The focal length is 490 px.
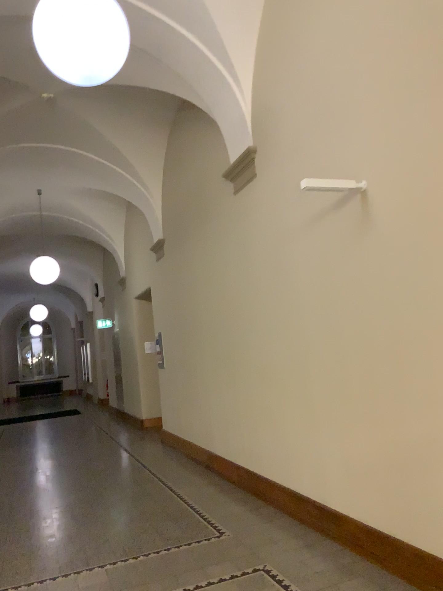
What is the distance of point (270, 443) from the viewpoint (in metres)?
4.51

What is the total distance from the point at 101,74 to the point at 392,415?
253cm

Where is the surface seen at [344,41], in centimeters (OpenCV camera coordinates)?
(81, -162, 321)

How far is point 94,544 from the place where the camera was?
390 cm

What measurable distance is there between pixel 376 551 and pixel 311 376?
1244mm

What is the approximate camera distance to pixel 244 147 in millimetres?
4699

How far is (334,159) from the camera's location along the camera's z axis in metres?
3.37

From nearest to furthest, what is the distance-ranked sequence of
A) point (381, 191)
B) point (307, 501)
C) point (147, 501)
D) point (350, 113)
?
point (381, 191)
point (350, 113)
point (307, 501)
point (147, 501)

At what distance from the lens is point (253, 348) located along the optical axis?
4723 mm

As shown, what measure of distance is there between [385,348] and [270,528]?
1860 millimetres

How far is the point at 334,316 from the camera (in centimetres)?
348

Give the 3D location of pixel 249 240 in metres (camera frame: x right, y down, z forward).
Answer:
(0.28, -0.47, 4.73)

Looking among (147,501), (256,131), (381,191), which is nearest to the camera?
(381,191)

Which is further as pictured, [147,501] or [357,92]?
[147,501]

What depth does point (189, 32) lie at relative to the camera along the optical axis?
440cm

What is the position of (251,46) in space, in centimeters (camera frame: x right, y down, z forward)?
(27, -213, 430)

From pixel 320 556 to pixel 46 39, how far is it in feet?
11.5

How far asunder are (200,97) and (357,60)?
2140 mm

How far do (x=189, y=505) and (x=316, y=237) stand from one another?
9.09ft

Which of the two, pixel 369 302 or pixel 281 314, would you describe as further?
pixel 281 314

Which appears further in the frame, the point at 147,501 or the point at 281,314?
the point at 147,501

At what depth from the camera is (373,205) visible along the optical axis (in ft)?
9.95

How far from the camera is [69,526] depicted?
4.36 meters
